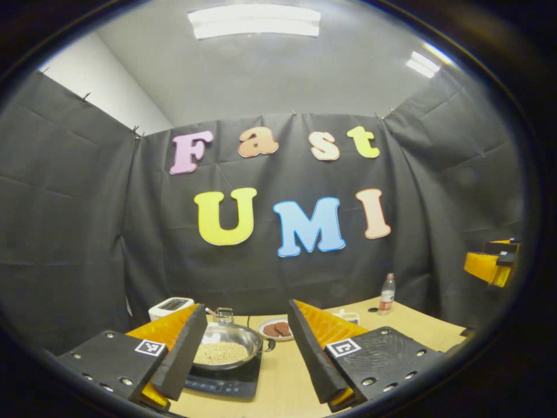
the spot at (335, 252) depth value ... 93.7 centimetres.
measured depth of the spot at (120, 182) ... 90.1 centimetres.
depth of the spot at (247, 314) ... 83.0 centimetres.
